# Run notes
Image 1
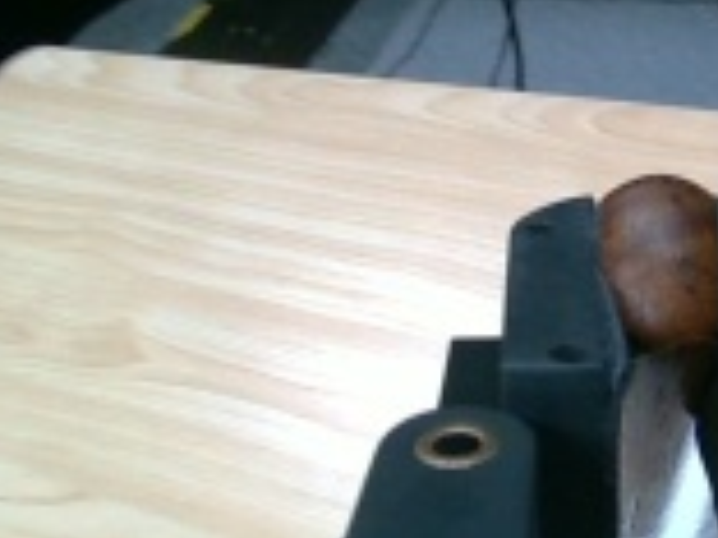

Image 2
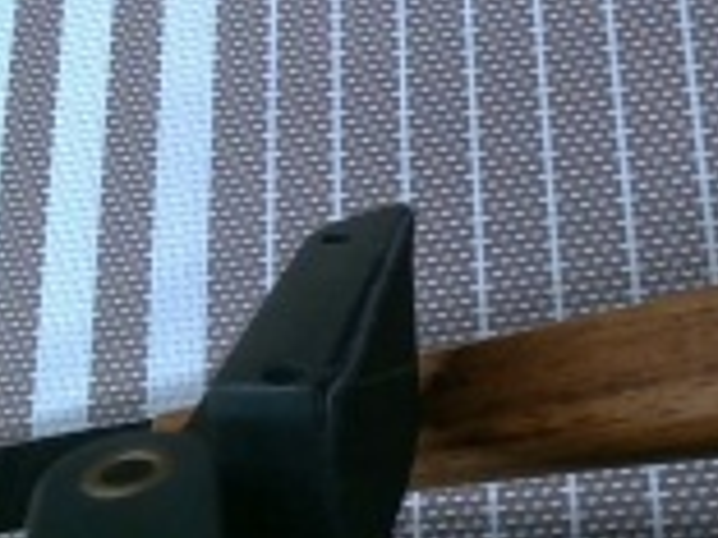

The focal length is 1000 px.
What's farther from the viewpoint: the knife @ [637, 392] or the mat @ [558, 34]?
The mat is deeper.
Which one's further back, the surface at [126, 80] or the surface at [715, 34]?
The surface at [126, 80], by depth.
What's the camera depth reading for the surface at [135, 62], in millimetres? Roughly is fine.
Around 204 mm.
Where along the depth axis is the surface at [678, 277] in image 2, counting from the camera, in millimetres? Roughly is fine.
154 mm from the camera.
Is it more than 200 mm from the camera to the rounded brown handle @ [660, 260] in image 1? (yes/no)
no
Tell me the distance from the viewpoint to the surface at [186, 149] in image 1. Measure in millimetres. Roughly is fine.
The camera is 555 mm from the surface at [186, 149] in image 1.
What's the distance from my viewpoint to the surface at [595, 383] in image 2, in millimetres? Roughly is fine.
I'd say 94 mm.
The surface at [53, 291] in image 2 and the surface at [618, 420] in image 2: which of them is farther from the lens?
The surface at [53, 291] in image 2 lies farther out.
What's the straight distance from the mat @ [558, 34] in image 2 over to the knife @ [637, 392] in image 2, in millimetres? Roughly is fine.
I'd say 95 mm.
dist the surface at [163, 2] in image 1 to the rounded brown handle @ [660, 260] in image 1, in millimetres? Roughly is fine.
I get 1776 mm.
